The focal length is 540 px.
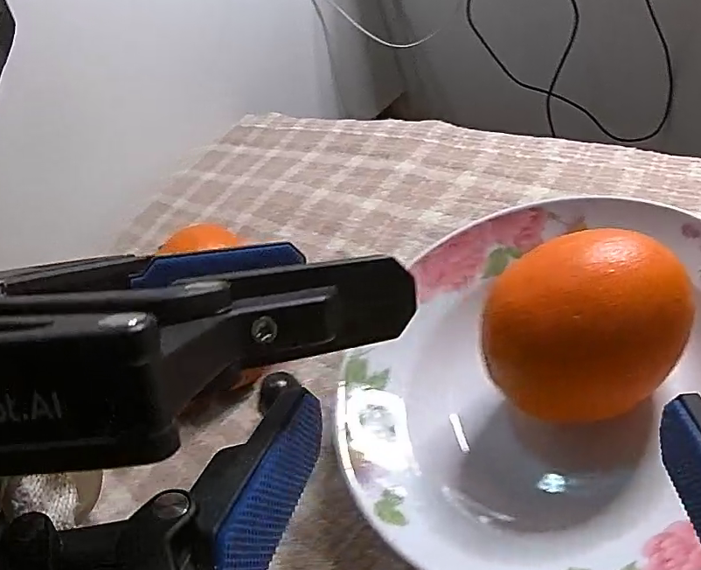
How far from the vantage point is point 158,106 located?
49.5cm

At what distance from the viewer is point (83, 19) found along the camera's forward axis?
1.337 ft

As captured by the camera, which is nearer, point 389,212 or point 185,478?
point 185,478

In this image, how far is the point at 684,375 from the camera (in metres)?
0.173

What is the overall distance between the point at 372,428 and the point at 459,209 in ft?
0.523

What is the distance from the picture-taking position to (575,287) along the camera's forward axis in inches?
5.99

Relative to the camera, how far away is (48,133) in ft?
1.374

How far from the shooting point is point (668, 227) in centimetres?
20.0

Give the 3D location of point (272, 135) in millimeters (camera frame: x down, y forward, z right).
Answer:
(-134, 479, -76)

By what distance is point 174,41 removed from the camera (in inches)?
19.04

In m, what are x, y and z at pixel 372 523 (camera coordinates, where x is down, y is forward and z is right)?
(0.077, 0.163, 0.004)

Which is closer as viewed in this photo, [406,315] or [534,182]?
[406,315]

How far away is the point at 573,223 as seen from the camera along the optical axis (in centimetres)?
22.6

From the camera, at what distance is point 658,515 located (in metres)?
0.139

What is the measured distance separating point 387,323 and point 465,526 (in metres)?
0.090

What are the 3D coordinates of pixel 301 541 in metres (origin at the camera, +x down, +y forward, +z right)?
(0.102, 0.199, -0.025)

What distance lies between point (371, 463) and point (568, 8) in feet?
1.671

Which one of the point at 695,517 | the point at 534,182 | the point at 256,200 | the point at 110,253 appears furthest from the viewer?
the point at 110,253

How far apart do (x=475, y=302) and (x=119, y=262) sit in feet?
0.486

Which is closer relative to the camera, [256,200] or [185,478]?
[185,478]

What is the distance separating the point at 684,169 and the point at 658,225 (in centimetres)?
9.4

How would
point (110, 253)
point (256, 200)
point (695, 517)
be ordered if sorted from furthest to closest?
point (110, 253), point (256, 200), point (695, 517)

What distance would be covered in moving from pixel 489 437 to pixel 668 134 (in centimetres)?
50.8
